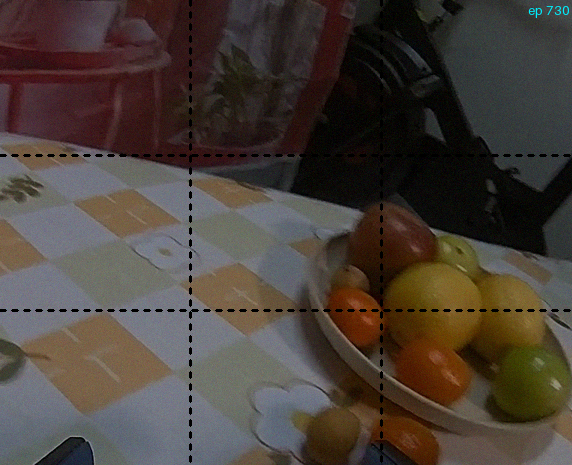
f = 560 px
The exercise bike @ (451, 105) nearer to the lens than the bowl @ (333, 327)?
no

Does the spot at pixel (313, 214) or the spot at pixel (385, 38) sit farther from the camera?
the spot at pixel (385, 38)

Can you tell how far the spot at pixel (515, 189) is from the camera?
roughly 1.23 meters

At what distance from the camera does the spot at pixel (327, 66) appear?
roughly 1.32 meters

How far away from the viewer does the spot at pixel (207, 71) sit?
roughly 1.07 meters

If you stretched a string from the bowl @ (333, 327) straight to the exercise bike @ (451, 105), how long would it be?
roughly 1.13 meters

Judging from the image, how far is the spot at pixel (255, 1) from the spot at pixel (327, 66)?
roughly 0.32 meters

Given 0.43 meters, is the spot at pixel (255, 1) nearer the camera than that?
no

